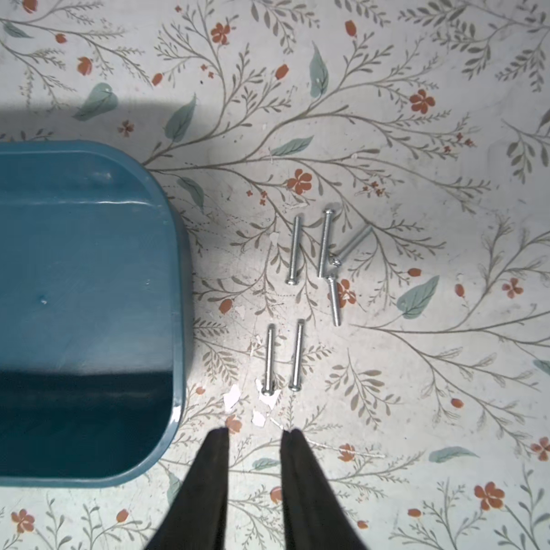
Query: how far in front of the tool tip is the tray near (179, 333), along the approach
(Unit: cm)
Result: 6 centimetres or so.
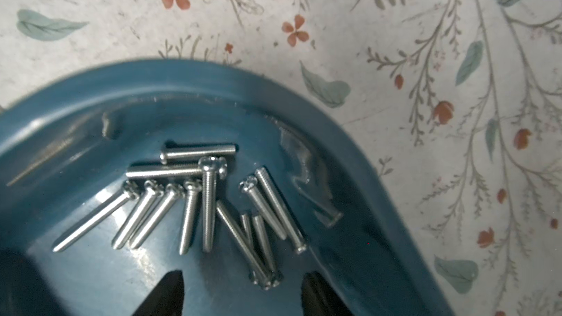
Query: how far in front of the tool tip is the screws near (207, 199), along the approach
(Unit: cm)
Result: 2 centimetres or so.
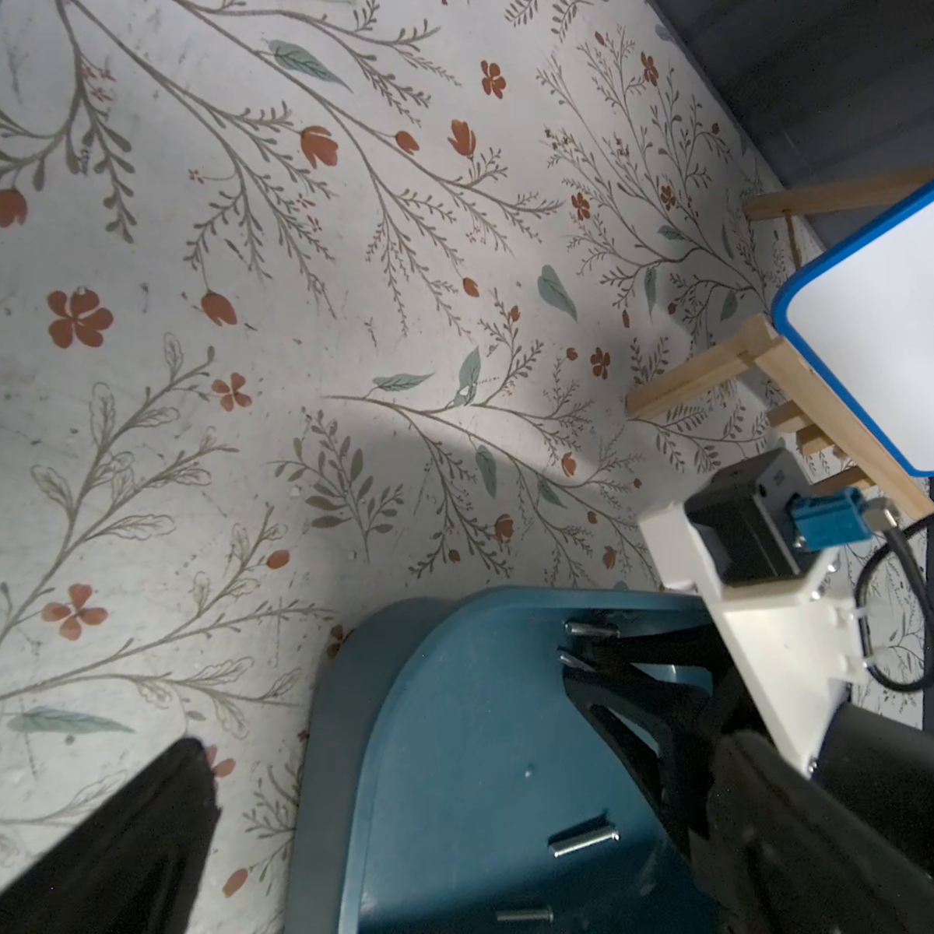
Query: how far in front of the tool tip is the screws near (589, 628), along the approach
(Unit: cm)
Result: 14 centimetres or so.
